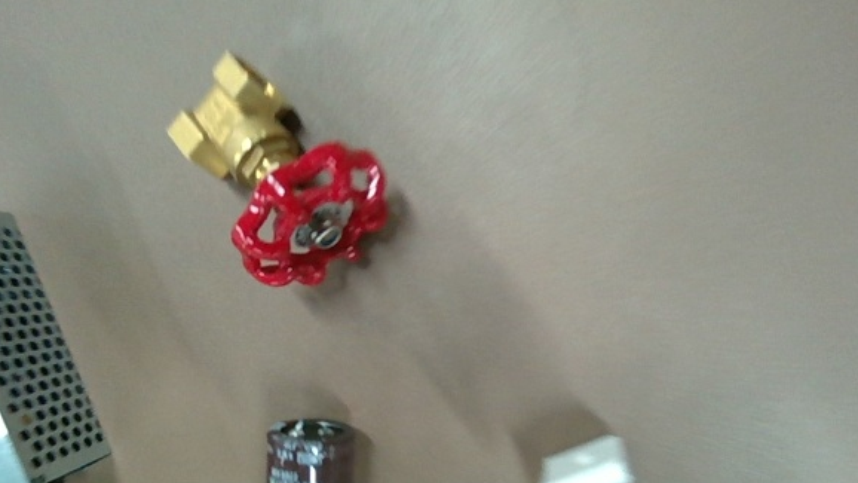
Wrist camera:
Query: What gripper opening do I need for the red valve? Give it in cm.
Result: 4.7 cm
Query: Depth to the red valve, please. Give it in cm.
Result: 16.8 cm
